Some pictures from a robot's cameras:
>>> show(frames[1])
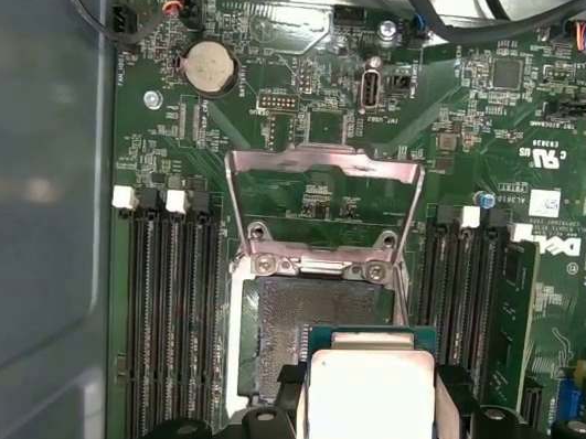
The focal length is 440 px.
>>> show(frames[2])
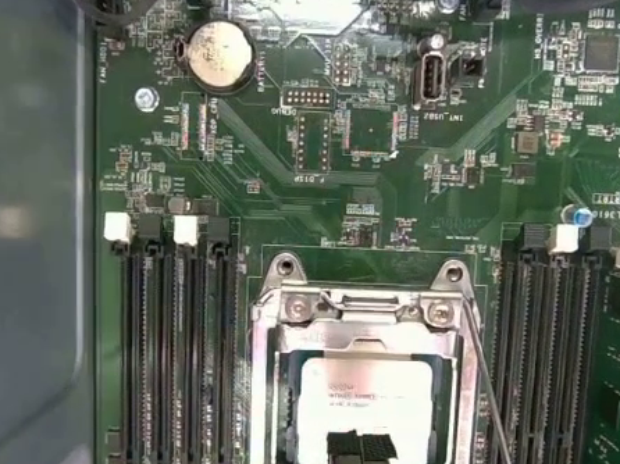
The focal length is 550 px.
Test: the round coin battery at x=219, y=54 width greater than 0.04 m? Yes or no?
no

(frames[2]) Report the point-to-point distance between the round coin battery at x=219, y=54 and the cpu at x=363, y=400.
0.121 m

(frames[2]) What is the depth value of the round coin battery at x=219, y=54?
0.172 m

